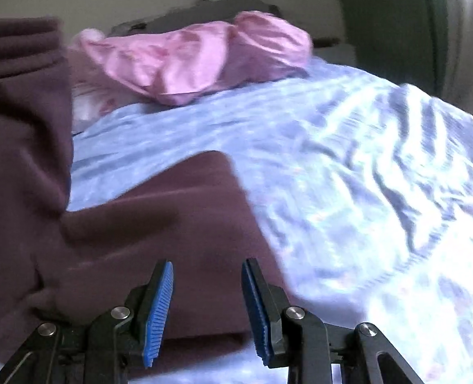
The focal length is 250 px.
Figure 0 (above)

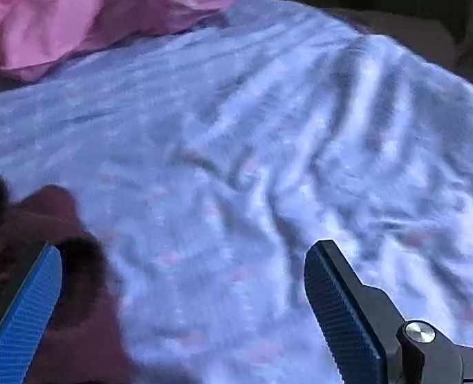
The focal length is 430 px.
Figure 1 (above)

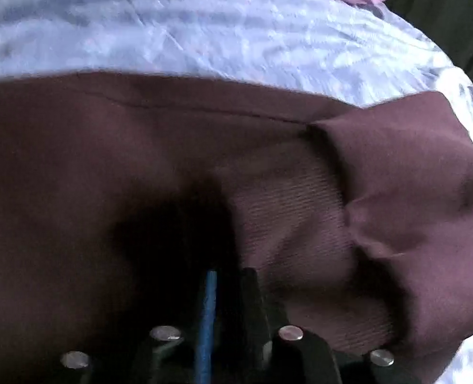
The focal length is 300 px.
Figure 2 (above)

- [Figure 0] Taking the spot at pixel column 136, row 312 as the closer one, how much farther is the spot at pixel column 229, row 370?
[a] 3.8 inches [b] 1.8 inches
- a
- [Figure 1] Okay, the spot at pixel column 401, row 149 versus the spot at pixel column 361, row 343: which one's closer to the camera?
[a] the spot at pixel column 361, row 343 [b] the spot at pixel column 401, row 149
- a
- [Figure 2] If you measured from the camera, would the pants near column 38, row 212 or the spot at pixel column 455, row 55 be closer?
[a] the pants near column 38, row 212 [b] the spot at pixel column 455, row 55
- a
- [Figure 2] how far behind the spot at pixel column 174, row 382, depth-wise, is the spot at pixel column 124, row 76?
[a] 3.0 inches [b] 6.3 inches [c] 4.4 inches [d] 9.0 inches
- c
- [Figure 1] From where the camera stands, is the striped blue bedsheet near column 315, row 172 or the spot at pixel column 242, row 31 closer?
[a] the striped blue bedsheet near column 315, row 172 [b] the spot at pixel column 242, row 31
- a
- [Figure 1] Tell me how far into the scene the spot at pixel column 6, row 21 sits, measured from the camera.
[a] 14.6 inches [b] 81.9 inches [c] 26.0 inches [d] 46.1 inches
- c
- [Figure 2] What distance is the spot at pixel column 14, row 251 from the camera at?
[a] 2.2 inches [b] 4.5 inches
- b
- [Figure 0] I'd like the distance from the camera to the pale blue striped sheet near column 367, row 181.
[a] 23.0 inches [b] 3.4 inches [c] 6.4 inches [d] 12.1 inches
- d
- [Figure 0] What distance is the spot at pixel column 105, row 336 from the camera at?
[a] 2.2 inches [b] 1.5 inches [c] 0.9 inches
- a
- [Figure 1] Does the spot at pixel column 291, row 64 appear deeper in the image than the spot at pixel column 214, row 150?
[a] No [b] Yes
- b
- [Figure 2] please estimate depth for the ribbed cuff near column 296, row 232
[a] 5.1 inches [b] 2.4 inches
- a
